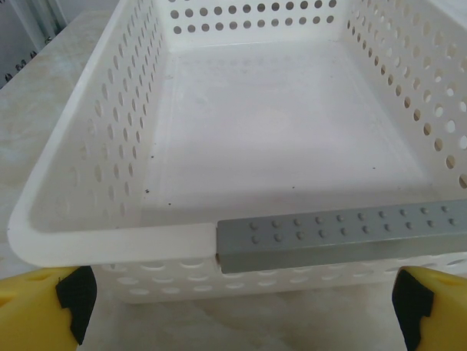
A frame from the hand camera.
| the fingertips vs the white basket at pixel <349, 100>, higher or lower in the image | lower |
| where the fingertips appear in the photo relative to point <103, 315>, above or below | above |
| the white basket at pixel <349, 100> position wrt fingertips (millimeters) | 89 right, 12 up, 186 forward |
